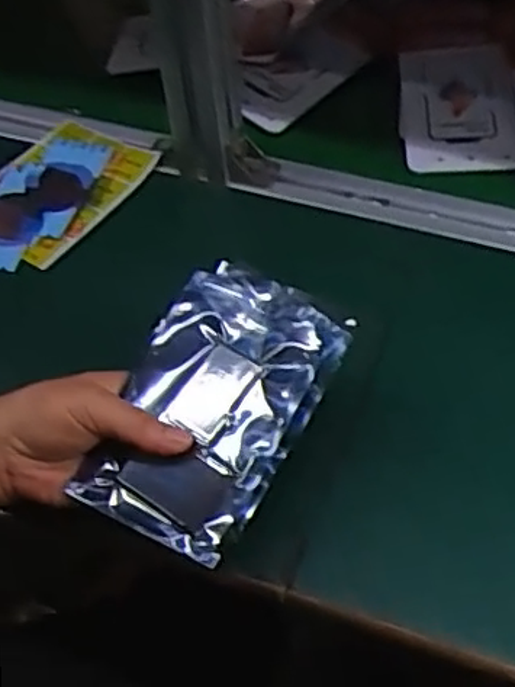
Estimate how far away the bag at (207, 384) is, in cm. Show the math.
Endpoints: (281, 283), (144, 537)
True size ≈ 15.6 cm
Apparent size = √((281 - 144)² + (537 - 283)²) = 289 px
Focal length ≈ 850 px
Distance from the camera = focal length · true size / apparent size = 850 · 15.6 / 289 = 45.9 cm
